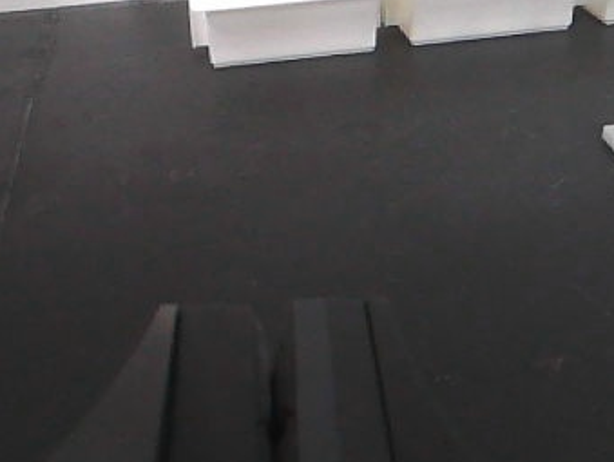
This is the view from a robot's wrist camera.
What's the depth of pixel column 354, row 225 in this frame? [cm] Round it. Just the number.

48

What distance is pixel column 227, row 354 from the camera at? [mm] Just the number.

105

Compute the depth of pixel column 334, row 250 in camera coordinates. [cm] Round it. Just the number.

46

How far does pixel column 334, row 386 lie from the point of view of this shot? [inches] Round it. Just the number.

4

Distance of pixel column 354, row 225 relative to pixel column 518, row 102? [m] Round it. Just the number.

0.19

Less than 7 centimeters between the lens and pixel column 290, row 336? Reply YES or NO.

NO.

